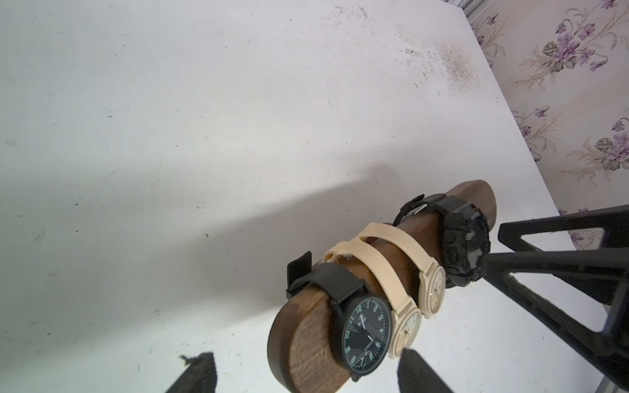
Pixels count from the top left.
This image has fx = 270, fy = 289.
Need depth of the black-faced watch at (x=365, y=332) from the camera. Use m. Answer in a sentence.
The black-faced watch at (x=365, y=332) appears at a camera distance of 0.145 m.
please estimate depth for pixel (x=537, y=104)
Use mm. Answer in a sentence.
Relative to the camera, pixel (x=537, y=104) sits at a depth of 619 mm.
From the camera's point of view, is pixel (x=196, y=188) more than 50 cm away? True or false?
False.
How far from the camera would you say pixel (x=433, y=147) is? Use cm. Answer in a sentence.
Pixel (x=433, y=147) is at a depth of 40.5 cm.
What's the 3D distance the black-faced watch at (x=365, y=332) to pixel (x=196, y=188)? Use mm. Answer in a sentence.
The distance from the black-faced watch at (x=365, y=332) to pixel (x=196, y=188) is 160 mm.
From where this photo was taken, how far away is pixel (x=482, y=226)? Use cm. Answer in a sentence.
Seen from the camera, pixel (x=482, y=226) lies at a depth of 20.8 cm.
